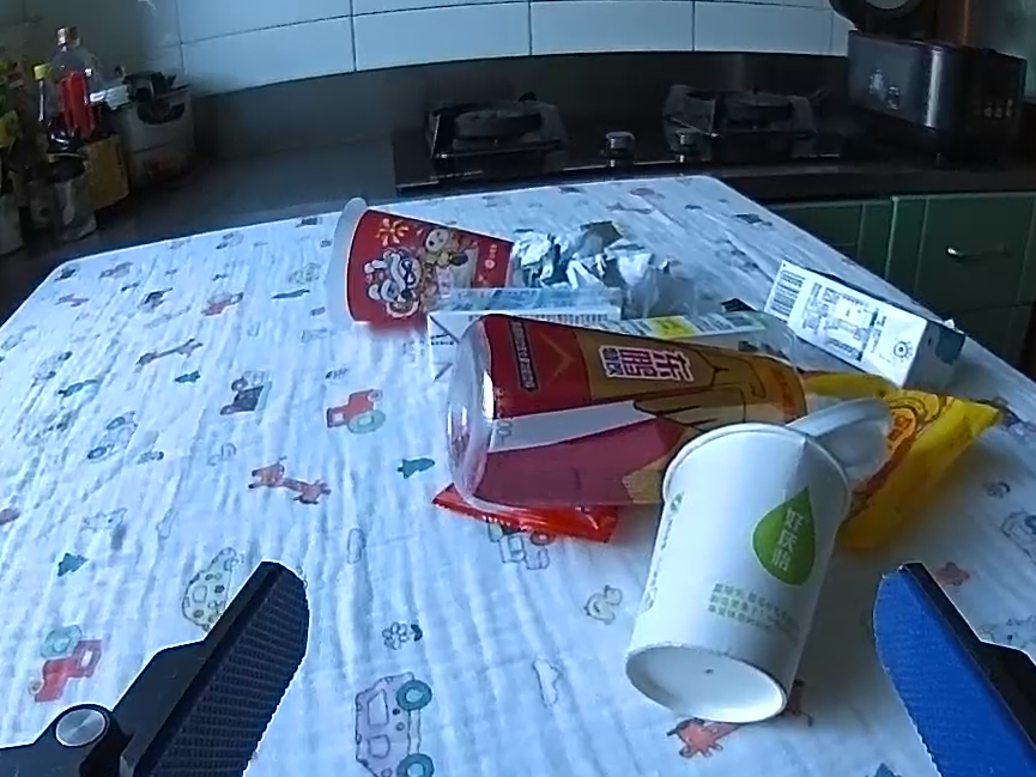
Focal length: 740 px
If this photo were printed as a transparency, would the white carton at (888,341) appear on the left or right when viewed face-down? Left.
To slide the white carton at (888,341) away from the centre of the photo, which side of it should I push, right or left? Left.
